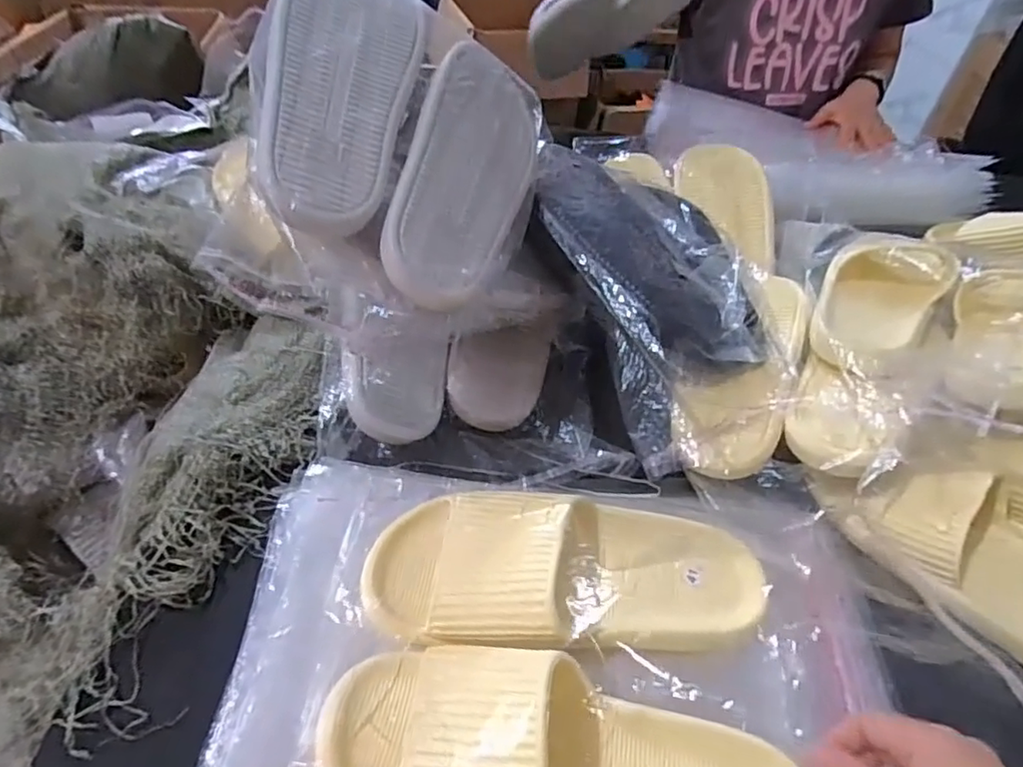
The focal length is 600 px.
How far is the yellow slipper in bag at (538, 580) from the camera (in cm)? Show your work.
Edges: (362, 564), (764, 577)
Actual span: about 25.9 cm
Span in pixels = sqrt((764 - 362)^2 + (577 - 564)^2) = 402 px
Distance = focal length * actual span / span in pixels = 600 * 25.9 / 402 = 38.7 cm
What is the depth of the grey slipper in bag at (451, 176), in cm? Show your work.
Edges: (499, 59), (418, 306)
Actual span: about 21.3 cm
Span in pixels = sqrt((499 - 418)^2 + (306 - 59)^2) = 260 px
Distance = focal length * actual span / span in pixels = 600 * 21.3 / 260 = 49.2 cm
